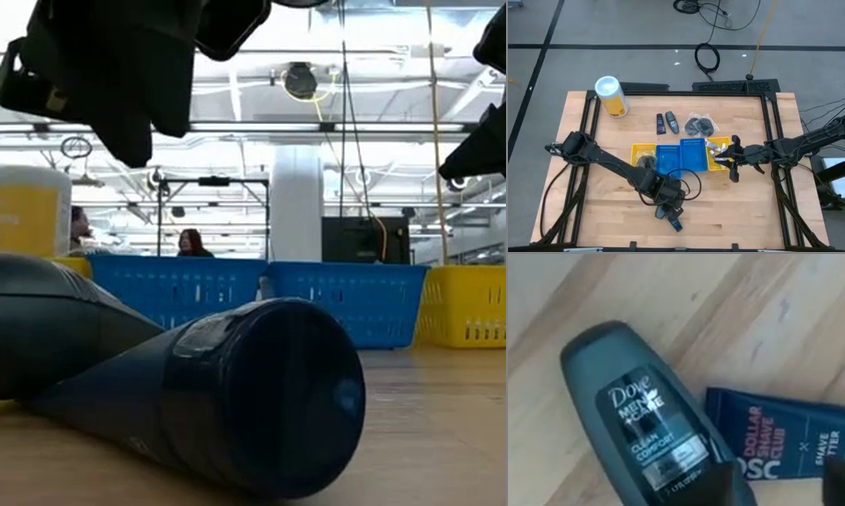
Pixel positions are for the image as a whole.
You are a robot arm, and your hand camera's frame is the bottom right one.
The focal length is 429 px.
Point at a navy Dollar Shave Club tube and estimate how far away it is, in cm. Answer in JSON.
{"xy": [819, 444], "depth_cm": 18.8}
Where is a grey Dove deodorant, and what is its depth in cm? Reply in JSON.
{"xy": [640, 423], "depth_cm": 14.9}
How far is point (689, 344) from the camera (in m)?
0.180
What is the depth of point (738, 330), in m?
0.184
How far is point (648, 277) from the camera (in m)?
0.168
